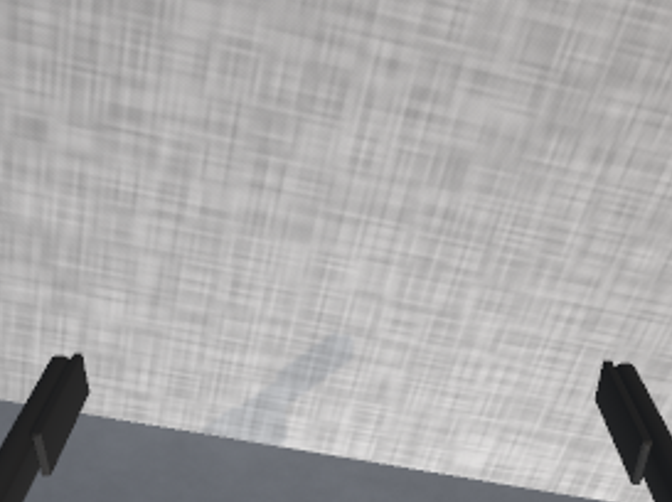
Tell me the distance between the camera and pixel 525,380.
A) 0.12 meters
B) 0.46 meters
C) 0.89 meters
D) 0.24 meters

D)

Relative to the camera, is pixel 247,303 farther off than pixel 240,11?
A) No
B) Yes

B)

Give the depth of pixel 276,200 relative to the camera.
A) 0.21 meters
B) 0.06 meters
C) 0.03 meters
D) 0.11 meters

A)

